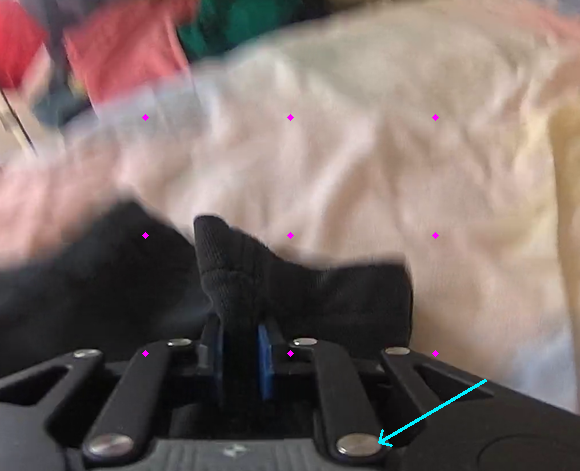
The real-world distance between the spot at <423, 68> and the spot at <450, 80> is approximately 3.5cm.
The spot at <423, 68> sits 40.2cm from the camera.
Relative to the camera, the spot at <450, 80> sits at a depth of 38.0cm.
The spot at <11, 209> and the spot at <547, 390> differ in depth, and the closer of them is the spot at <547, 390>.
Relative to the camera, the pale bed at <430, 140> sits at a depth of 32.0cm.
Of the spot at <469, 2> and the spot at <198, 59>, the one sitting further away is the spot at <198, 59>.
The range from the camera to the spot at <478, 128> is 32.5cm.
